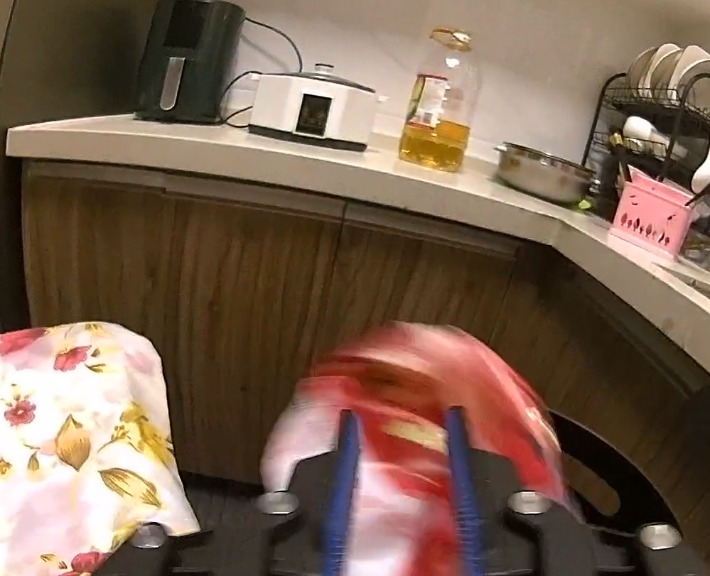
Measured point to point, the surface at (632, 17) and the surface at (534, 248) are 40 inches apart.
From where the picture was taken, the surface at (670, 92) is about 30 inches away.
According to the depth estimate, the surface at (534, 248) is 27 inches from the camera.
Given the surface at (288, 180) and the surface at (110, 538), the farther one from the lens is the surface at (288, 180).
